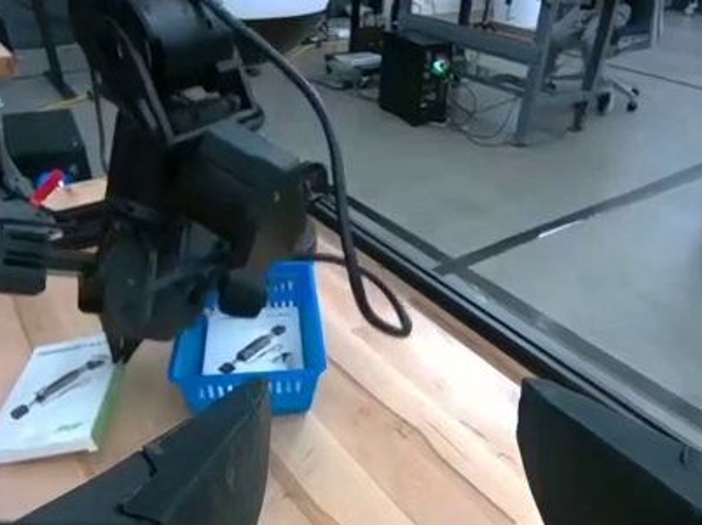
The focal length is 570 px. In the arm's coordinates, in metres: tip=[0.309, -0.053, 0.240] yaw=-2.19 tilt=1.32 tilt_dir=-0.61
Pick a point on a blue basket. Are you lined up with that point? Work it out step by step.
Blue basket: pixel (254, 349)
Spot straight below the gripper: below the picture
Offset right in the picture ≈ -0.101 m
Offset up in the picture ≈ 0.302 m
Picture right, in the arm's axes = (cos(yaw), sin(yaw)) = (cos(-2.19), sin(-2.19)) = (-0.580, -0.814)
Picture up, in the arm's axes = (-sin(yaw), cos(yaw)) = (0.814, -0.580)
Move = offset right * picture right + offset up * picture up = -0.101 * (-0.580, -0.814) + 0.302 * (0.814, -0.580) = (0.304, -0.093) m
Goal = tip + move = (0.309, -0.053) + (0.304, -0.093) = (0.613, -0.146) m
Length of the move = sqrt(0.304^2 + (-0.093)^2) = 0.318 m
Lined up (within 0.02 m)? 0.318 >= 0.02, so no
